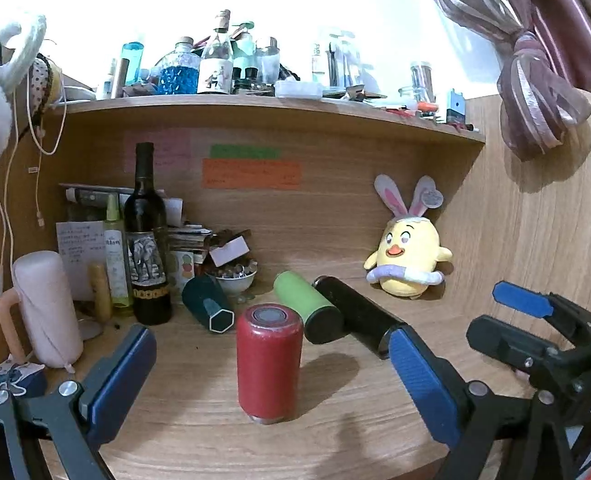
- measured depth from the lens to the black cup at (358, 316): 41.8cm
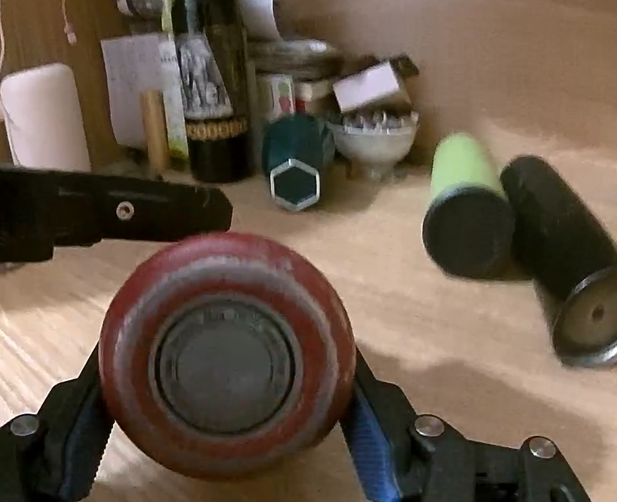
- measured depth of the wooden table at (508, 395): 18.1cm
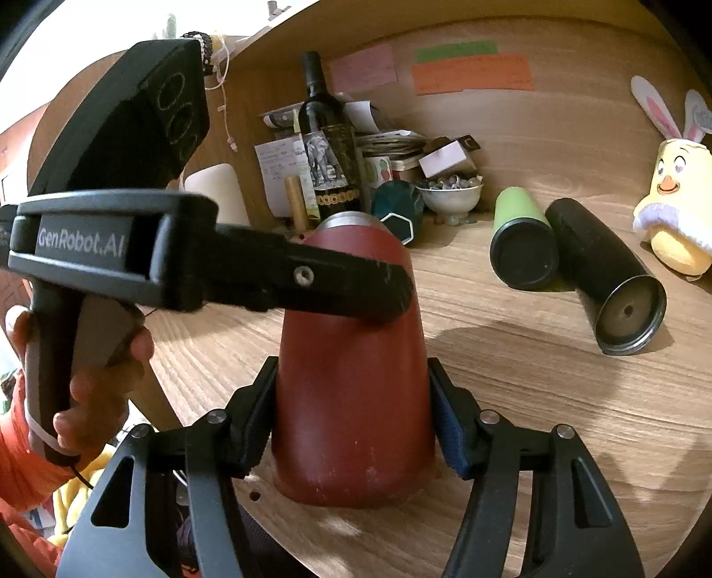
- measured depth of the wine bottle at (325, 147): 34.3cm
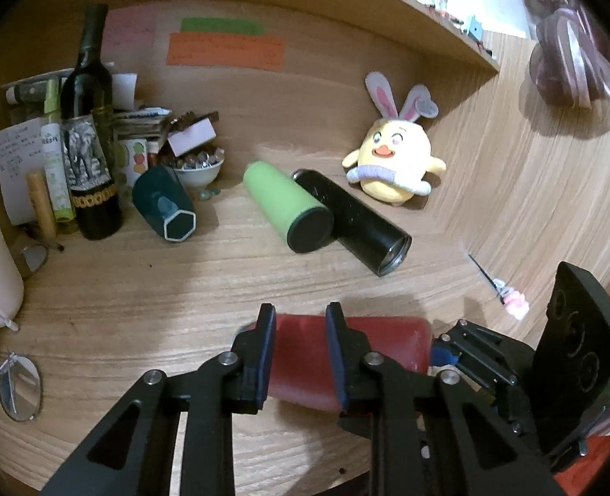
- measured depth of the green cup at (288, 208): 29.6cm
